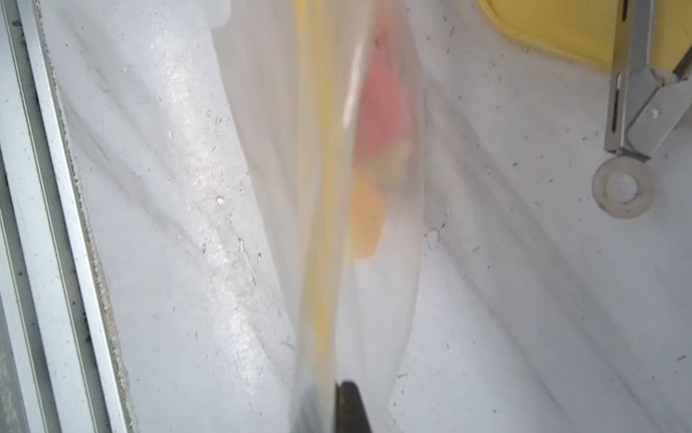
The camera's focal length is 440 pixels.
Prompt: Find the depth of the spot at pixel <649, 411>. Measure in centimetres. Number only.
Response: 22.7

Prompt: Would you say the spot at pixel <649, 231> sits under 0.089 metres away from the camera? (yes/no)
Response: No.

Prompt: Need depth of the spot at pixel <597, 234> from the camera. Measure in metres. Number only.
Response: 0.222

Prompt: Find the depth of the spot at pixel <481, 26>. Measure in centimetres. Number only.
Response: 21.7

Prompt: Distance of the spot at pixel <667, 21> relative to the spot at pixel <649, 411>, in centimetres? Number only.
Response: 17.6

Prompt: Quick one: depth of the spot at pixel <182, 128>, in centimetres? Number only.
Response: 23.3

